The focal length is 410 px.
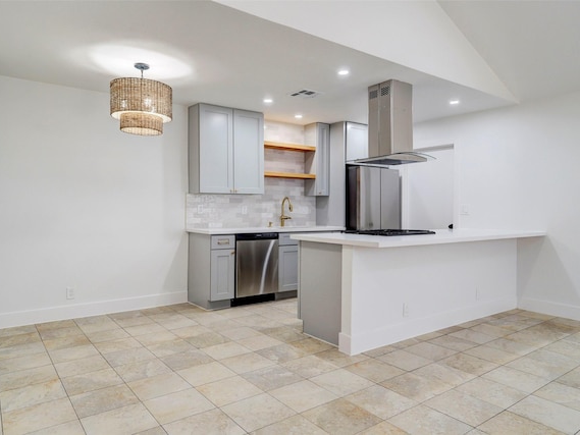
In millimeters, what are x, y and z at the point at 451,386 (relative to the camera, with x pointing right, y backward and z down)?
(1043, -2593, 1095)

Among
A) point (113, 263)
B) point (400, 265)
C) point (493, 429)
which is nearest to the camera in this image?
point (493, 429)

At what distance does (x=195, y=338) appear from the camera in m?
3.64

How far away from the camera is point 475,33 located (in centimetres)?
394

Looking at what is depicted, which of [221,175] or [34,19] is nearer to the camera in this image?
[34,19]

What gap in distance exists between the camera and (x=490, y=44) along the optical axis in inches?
157

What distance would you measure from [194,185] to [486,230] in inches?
141

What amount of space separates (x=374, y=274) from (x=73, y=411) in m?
2.24

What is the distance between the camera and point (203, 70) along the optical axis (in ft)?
12.4

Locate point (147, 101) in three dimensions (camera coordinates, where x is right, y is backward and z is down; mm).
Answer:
(-1189, -3424, -970)

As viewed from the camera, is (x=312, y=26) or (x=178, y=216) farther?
(x=178, y=216)

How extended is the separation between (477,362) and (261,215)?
346cm

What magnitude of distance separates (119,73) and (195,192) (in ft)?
5.26

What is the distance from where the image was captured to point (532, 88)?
4397 millimetres

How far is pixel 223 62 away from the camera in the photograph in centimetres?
358

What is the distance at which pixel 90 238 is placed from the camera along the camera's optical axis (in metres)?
4.46

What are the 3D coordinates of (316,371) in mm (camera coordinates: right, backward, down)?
(188, -2855, 1085)

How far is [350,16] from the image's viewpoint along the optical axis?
317 cm

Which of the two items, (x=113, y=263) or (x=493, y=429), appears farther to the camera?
(x=113, y=263)

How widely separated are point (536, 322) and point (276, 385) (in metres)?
3.08

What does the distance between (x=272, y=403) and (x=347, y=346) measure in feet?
3.21

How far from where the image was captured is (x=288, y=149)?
237 inches

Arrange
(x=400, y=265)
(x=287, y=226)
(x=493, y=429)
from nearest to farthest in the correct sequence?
1. (x=493, y=429)
2. (x=400, y=265)
3. (x=287, y=226)
